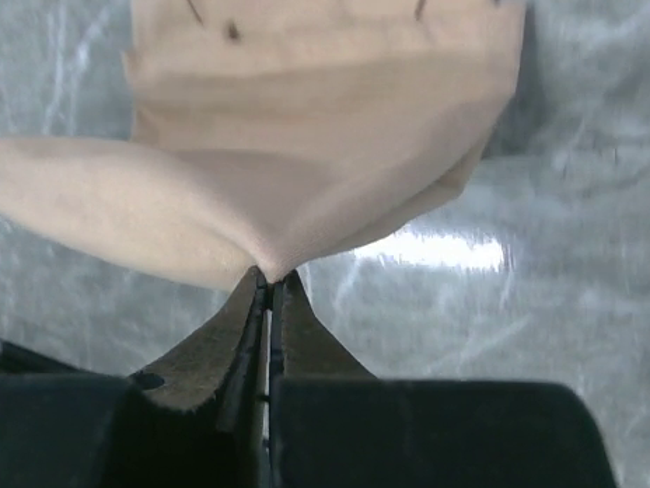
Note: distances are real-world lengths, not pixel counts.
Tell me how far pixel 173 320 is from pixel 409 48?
0.255m

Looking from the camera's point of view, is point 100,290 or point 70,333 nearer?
point 100,290

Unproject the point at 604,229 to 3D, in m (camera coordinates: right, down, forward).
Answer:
(0.122, -0.007, 0.248)

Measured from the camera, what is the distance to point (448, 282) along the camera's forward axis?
0.289m

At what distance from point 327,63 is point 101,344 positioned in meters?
0.307

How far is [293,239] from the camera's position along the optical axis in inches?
5.59

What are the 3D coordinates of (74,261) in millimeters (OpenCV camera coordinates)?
(-207, 15, 445)

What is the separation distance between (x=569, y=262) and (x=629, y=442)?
0.087m

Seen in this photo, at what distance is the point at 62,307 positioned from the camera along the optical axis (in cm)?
46.8

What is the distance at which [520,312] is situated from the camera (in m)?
0.274

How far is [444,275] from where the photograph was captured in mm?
289

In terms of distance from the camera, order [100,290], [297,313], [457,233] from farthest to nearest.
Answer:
1. [100,290]
2. [457,233]
3. [297,313]

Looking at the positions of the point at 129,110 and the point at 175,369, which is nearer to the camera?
the point at 175,369

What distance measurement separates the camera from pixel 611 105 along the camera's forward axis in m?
0.235

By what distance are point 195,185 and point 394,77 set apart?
143mm

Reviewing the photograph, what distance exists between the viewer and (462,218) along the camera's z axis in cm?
27.8

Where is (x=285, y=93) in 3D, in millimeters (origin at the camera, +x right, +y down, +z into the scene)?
(-22, -82, 296)

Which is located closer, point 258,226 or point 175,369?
point 175,369

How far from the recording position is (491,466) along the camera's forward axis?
0.032 meters

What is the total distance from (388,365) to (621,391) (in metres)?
0.114

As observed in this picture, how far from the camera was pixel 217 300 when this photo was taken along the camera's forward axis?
37.4 centimetres

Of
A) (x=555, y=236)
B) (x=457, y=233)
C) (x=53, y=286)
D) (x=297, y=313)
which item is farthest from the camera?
(x=53, y=286)

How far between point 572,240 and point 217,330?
8.05 inches
